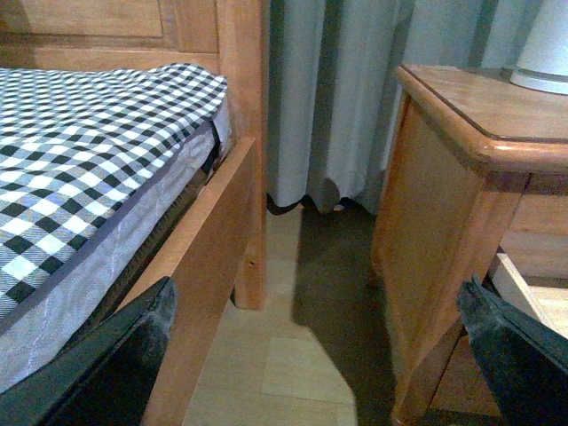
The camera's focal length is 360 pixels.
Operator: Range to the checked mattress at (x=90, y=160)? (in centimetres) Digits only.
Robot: 23.9
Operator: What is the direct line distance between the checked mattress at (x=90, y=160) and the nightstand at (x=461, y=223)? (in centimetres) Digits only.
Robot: 33.7
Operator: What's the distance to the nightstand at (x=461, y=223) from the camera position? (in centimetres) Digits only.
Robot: 35.7
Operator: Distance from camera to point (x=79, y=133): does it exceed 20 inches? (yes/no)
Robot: No
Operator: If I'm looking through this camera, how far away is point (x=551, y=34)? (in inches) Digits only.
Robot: 17.8
